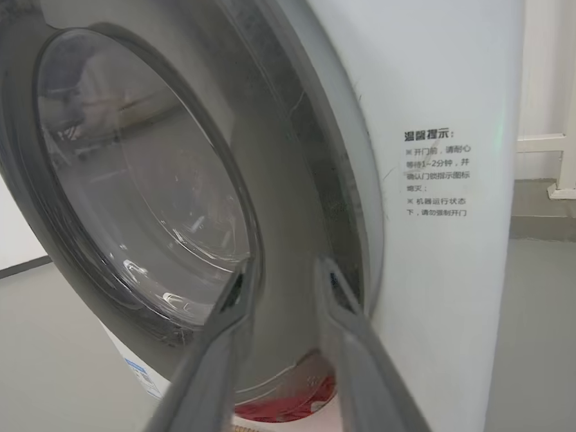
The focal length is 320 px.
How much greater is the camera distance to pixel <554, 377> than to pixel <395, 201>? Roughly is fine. Around 0.36 m, I think.
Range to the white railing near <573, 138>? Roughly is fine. Close to 0.79 m.
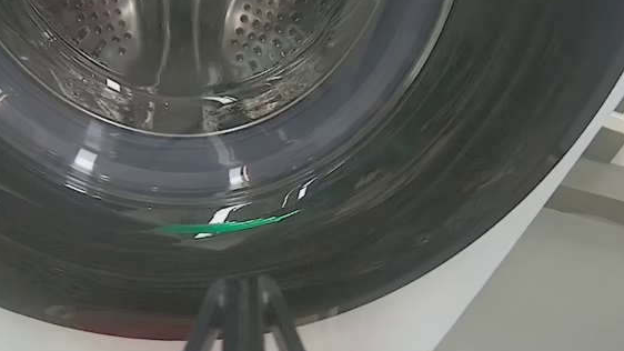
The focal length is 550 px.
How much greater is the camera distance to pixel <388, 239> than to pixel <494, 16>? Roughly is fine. Around 0.06 m, I think.
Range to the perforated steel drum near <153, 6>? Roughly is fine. Close to 0.33 m.
